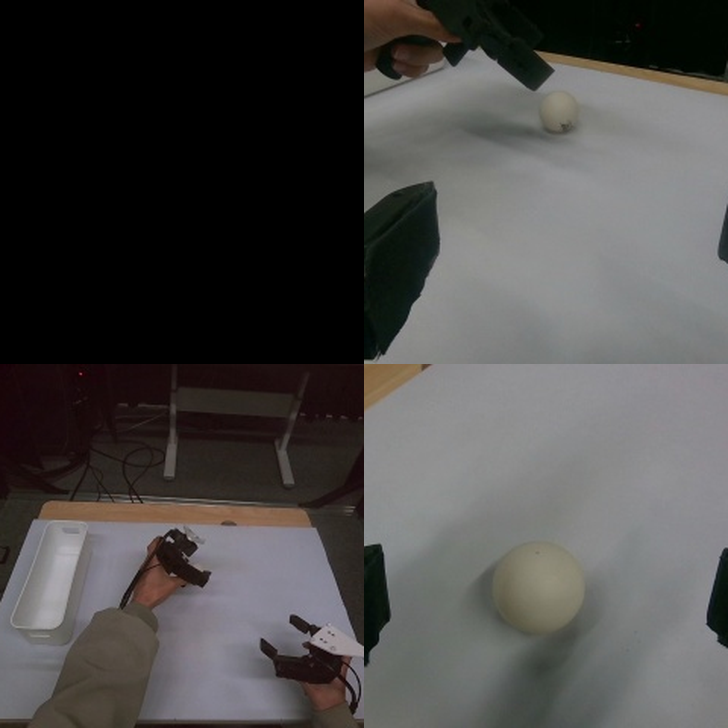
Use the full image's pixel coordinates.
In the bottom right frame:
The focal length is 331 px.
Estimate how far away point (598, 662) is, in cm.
14.9
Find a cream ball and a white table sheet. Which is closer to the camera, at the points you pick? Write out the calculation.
Cream ball: at (540, 587), depth ≈ 12.8 cm
White table sheet: at (652, 455), depth ≈ 19.5 cm
Compare the depths: 12.8 < 19.5
Closer: cream ball
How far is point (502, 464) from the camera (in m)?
0.197
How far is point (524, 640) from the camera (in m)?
0.155
